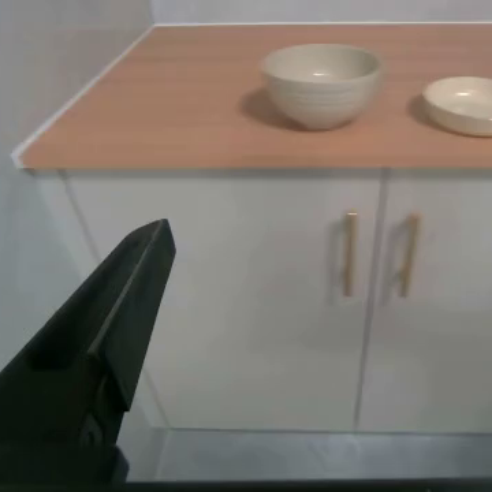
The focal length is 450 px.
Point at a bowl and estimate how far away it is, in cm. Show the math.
Pixel: (321, 84)
Opposite edges: (267, 87), (376, 87)
Span in pixels = 376 - 267 = 109 px
True span ≈ 12.3 cm
Depth = focal length · true span / span in pixels = 450 · 12.3 / 109 = 50.8 cm
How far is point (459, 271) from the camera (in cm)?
62.4
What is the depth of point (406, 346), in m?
0.744
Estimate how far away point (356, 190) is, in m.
0.534
